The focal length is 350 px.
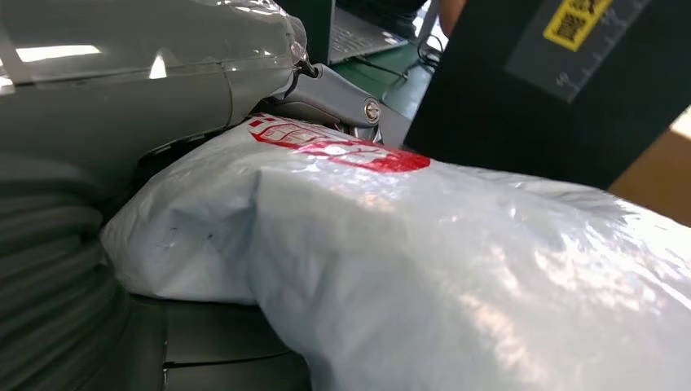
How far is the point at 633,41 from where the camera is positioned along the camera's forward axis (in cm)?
18.0

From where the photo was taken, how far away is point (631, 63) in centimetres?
18.3

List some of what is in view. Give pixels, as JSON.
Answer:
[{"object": "package", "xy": [456, 278]}]

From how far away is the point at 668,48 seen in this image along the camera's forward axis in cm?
17.4

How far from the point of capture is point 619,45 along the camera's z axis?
0.601 ft

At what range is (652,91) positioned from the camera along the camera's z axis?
18.5 cm
